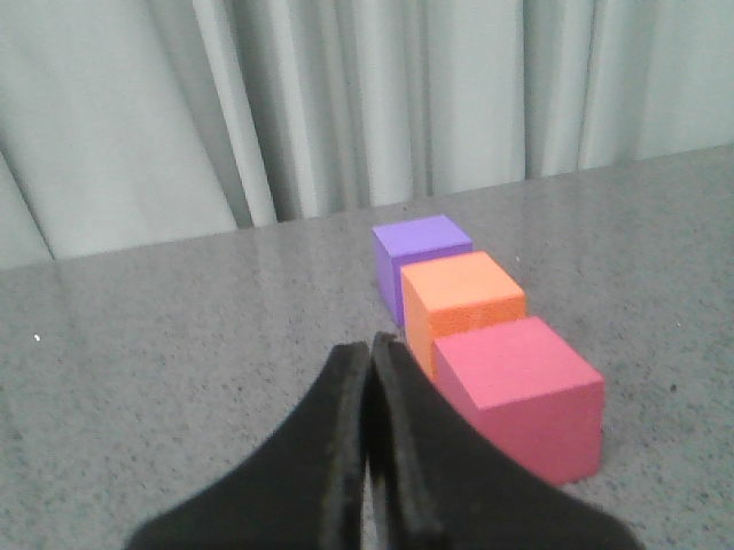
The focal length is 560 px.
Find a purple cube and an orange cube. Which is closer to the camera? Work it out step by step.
Purple cube: pixel (431, 237), depth ≈ 41.6 cm
Orange cube: pixel (462, 292), depth ≈ 33.3 cm
Compare the depths: 33.3 < 41.6
Answer: orange cube
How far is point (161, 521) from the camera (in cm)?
5.9
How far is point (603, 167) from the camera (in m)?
0.694
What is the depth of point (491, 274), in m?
0.350
